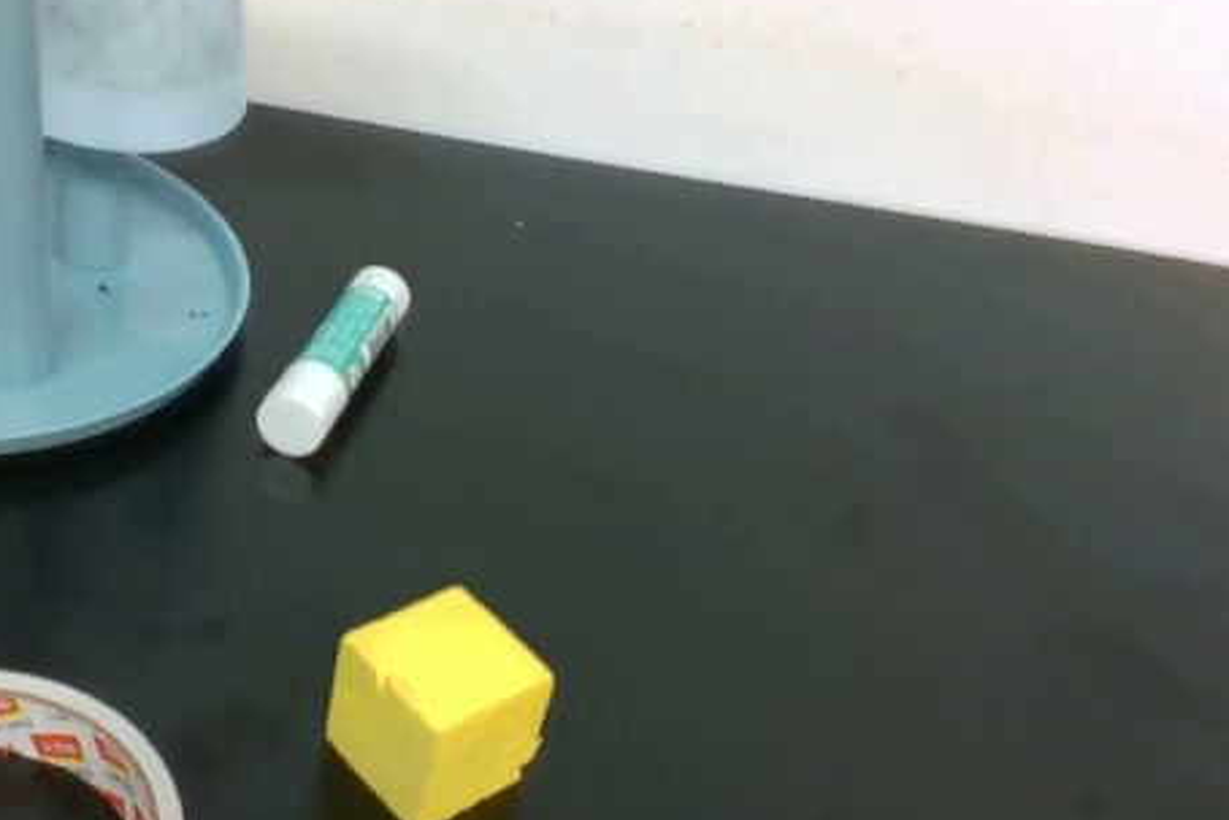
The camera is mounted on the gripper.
- In the real world, how wide is the small yellow block in cm? Reply in plain English.
- About 4.6 cm.
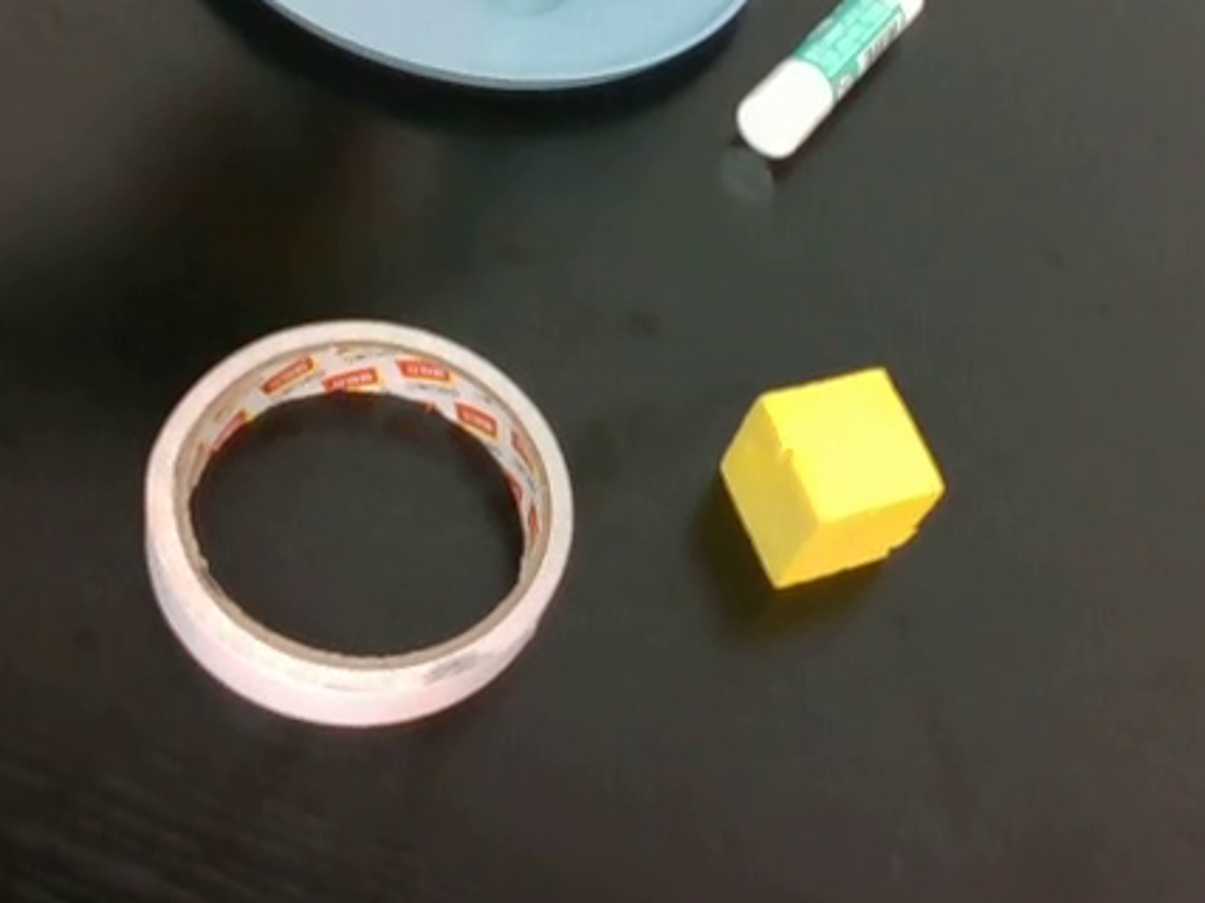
- In the real world, how wide is the tape roll in cm? Reply in plain English.
- About 8.8 cm.
